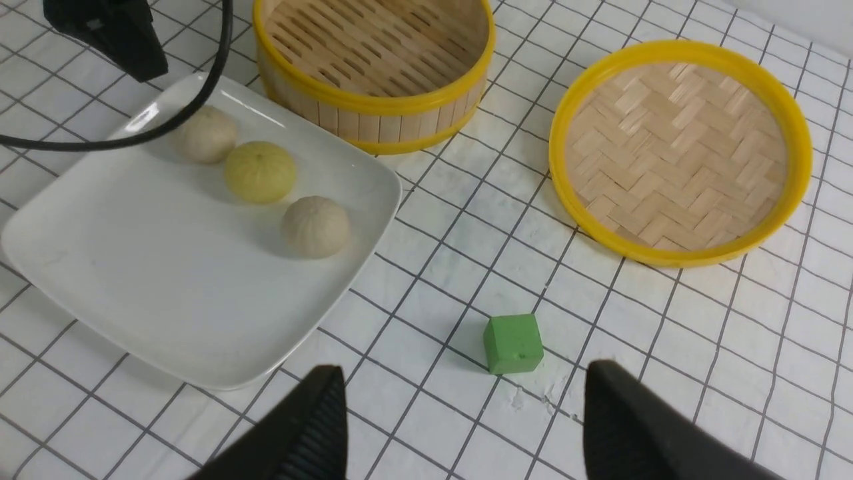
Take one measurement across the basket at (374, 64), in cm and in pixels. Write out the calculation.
Real size ≈ 20.5 cm
Edge pixels: (260, 77), (486, 77)
Size in pixels = 486 - 260 = 226 px
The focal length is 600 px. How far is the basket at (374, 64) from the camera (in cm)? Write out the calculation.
Depth = focal length × real size / size in pixels = 600 × 20.5 / 226 = 54.4 cm
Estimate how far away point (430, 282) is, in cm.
49.8
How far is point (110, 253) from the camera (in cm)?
46.9
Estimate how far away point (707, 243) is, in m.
0.532
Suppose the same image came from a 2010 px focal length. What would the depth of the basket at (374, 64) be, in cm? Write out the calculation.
Depth = focal length × real size / size in pixels = 2010 × 20.5 / 226 = 182.3 cm
